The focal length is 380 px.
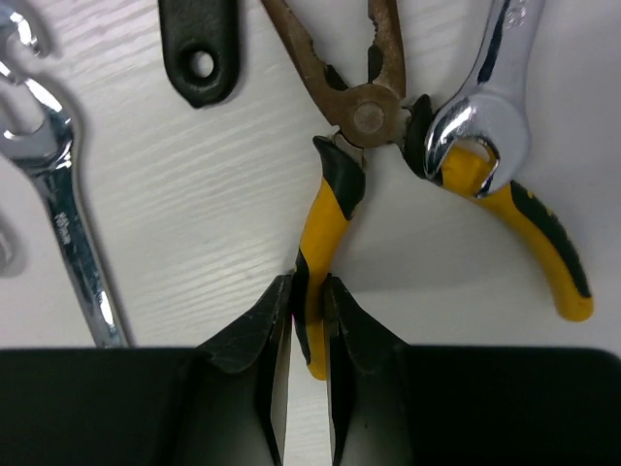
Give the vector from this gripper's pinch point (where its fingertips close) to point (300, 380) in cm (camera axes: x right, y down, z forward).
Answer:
(-0.3, 4.5, 2.0)

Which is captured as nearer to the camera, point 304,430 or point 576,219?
point 576,219

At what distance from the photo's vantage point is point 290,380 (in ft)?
0.56

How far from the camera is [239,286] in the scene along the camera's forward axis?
0.15 m

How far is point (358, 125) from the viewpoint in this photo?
4.53 inches

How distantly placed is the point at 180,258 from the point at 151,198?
26mm

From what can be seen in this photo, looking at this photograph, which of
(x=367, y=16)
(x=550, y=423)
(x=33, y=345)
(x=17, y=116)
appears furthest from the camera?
(x=33, y=345)

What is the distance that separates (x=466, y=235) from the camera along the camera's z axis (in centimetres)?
13.4

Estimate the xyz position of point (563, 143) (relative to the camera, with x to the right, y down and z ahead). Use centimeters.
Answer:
(8.1, -2.8, 11.9)

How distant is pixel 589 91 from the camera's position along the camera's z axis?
0.369 ft

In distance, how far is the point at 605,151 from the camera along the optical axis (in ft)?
0.39

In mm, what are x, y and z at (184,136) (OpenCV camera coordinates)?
(-42, -33, 131)

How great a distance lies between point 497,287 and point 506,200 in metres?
0.04

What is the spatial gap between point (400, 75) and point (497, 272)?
0.08 metres

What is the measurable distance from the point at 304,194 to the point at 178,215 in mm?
49

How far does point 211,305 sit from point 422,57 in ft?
0.39

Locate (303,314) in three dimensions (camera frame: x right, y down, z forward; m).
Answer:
(-0.001, 0.030, 0.140)

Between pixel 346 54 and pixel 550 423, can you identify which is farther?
pixel 346 54

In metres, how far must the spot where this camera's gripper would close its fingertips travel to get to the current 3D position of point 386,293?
0.03

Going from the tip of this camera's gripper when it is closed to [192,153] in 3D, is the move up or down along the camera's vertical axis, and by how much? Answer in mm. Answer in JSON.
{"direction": "up", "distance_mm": 48}

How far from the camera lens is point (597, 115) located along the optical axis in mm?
115

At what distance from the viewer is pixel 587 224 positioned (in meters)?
0.13

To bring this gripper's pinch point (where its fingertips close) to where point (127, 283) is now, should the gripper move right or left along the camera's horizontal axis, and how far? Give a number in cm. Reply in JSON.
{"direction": "left", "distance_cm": 7.5}

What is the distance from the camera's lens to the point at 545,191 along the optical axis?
0.12 metres

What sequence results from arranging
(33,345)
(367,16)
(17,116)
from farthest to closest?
(33,345)
(17,116)
(367,16)

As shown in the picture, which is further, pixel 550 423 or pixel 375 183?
pixel 375 183

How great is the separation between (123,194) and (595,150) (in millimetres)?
162
